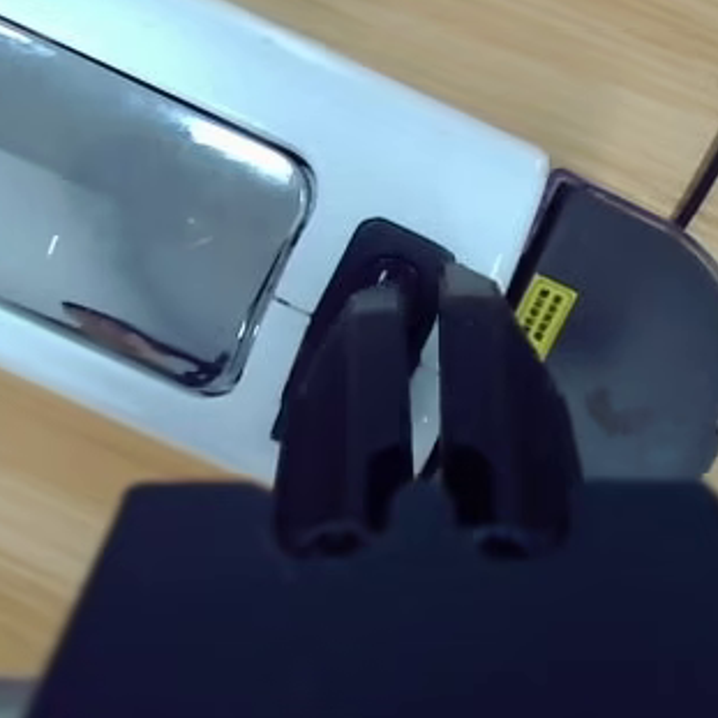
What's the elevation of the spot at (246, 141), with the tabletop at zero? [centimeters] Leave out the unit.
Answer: 21.8
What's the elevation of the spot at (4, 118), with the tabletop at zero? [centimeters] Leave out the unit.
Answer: 22.0
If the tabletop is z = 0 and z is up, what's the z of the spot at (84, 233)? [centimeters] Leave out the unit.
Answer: 22.0
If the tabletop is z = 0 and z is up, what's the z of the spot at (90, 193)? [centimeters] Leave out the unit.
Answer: 22.1
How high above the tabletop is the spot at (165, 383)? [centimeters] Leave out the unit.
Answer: 21.7
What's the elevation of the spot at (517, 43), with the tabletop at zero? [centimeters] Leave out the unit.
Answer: 0.0
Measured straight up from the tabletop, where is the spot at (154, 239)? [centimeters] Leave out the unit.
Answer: 22.1
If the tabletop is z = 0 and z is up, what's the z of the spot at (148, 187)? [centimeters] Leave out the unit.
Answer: 22.1
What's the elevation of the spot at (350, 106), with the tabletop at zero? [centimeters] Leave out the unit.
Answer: 20.8
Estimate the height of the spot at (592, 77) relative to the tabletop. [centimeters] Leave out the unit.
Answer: 0.0
